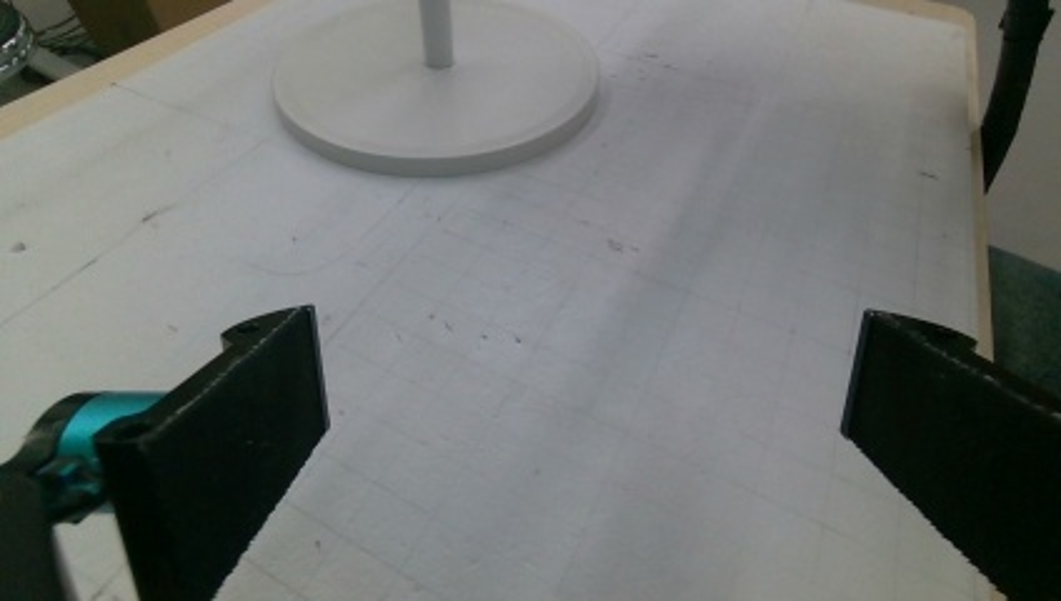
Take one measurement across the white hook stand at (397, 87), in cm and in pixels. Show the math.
Actual span ≈ 20.1 cm
Edge pixels: (274, 87), (596, 87)
Span in the image = 596 - 274 = 322 px
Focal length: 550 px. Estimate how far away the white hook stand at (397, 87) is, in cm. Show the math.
Depth = focal length * actual span / span in the image = 550 * 20.1 / 322 = 34.3 cm
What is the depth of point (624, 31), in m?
0.42
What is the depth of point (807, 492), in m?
0.19
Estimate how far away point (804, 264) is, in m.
0.27
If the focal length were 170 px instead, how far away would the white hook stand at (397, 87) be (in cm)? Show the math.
Depth = focal length * actual span / span in the image = 170 * 20.1 / 322 = 10.6 cm
